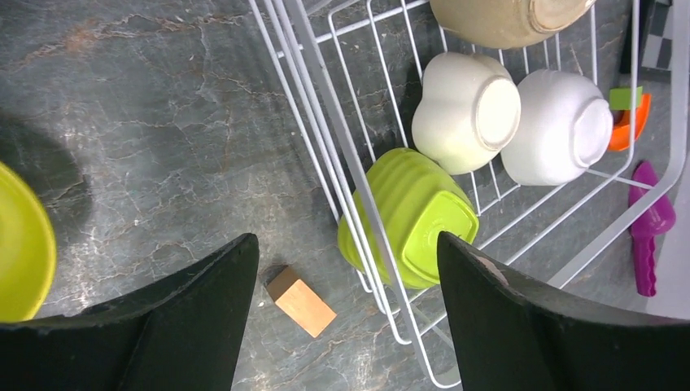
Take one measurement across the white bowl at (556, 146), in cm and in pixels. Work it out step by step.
Physical size ≈ 9.7 cm
Opposite edges: (545, 185), (573, 74)
Apparent size = √((573 − 545)² + (185 − 74)²) = 114 px
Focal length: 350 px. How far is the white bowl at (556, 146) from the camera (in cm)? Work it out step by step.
Distance = focal length × physical size ÷ apparent size = 350 × 9.7 ÷ 114 = 29.8 cm
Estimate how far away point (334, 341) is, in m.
0.31
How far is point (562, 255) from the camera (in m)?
0.47
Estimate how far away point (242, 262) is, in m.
0.12
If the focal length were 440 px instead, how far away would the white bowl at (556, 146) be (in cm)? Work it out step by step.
Distance = focal length × physical size ÷ apparent size = 440 × 9.7 ÷ 114 = 37.4 cm
